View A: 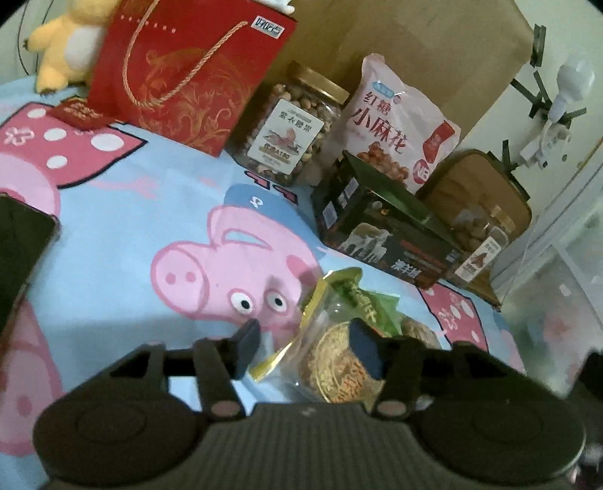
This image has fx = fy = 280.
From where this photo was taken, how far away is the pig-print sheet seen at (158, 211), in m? 0.206 metres
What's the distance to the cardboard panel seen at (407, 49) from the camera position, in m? 0.332 metres
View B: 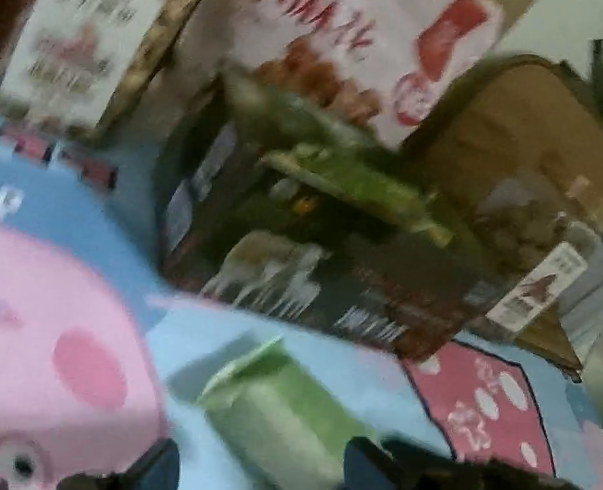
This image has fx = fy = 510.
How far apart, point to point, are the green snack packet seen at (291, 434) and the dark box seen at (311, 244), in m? 0.090 metres
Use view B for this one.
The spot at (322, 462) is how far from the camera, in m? 0.181 metres
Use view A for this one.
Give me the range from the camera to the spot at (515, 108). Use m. 0.393 metres
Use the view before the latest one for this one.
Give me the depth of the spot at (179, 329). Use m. 0.156 metres
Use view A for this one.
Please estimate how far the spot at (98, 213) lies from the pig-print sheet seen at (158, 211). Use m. 0.053 metres
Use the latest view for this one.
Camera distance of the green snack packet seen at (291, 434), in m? 0.186 metres
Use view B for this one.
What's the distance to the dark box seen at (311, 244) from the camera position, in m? 0.238 metres
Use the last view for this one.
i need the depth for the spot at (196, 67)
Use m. 0.318 metres
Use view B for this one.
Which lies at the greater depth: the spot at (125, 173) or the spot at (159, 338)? the spot at (125, 173)
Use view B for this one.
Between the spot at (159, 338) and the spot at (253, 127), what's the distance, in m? 0.103 metres
